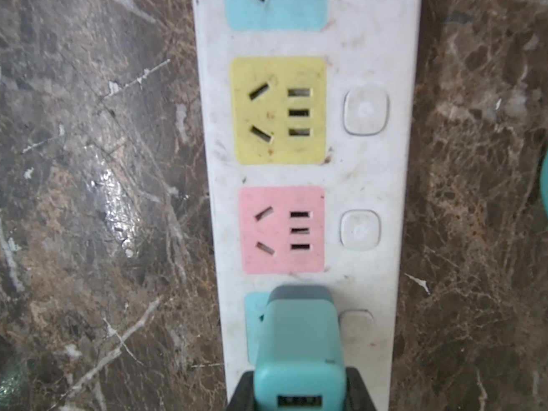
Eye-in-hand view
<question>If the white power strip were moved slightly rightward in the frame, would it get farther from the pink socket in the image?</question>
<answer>yes</answer>
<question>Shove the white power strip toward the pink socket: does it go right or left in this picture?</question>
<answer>left</answer>
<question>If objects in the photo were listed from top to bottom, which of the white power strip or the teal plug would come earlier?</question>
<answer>the white power strip</answer>
